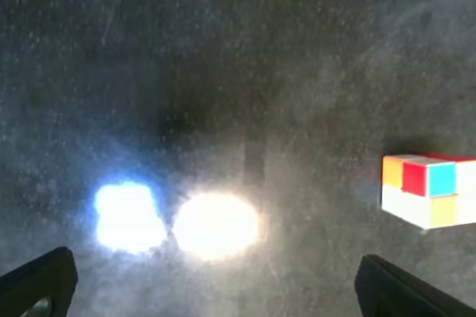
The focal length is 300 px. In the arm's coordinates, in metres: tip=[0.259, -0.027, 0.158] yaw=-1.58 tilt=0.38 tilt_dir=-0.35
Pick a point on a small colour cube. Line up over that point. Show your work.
Small colour cube: pixel (433, 189)
Where the gripper would land: (194, 176)
Gap right in the picture ≈ 0.177 m
Gap up in the picture ≈ 0.000 m
Picture right, in the arm's axes = (cos(yaw), sin(yaw)) = (cos(-1.58), sin(-1.58)) = (-0.009, -1.000)
Picture up, in the arm's axes = (-sin(yaw), cos(yaw)) = (1.000, -0.009)
Move = gap right × picture right + gap up × picture up = 0.177 × (-0.009, -1.000) + 0.000 × (1.000, -0.009) = (-0.002, -0.177) m
Goal = tip + move = (0.259, -0.027) + (-0.002, -0.177) = (0.257, -0.204) m
Distance to move = √((-0.002)² + (-0.177)²) = 0.177 m
Lined up before the move (within 0.02 m)? 0.177 ≥ 0.02, so no
